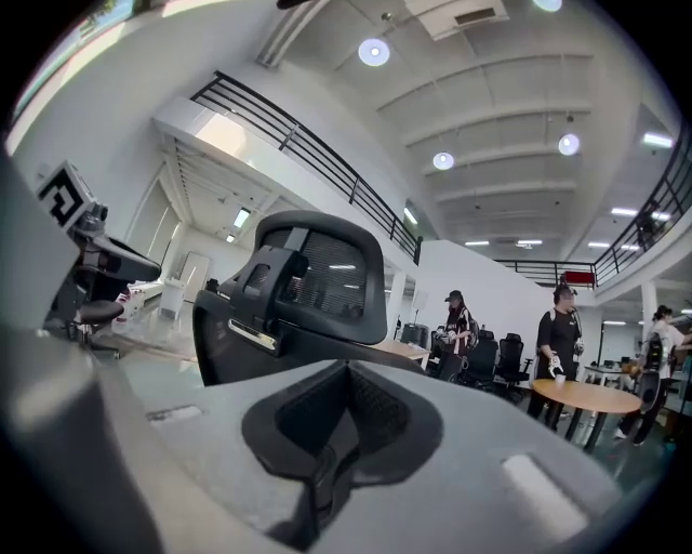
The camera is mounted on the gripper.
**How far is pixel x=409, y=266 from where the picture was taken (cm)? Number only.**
406.8

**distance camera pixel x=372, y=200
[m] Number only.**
3.125

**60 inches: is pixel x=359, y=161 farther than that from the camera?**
yes

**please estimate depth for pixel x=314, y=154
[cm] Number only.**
218.8

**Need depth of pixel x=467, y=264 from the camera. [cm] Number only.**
353.2

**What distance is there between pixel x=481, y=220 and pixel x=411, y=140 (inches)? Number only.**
179.0

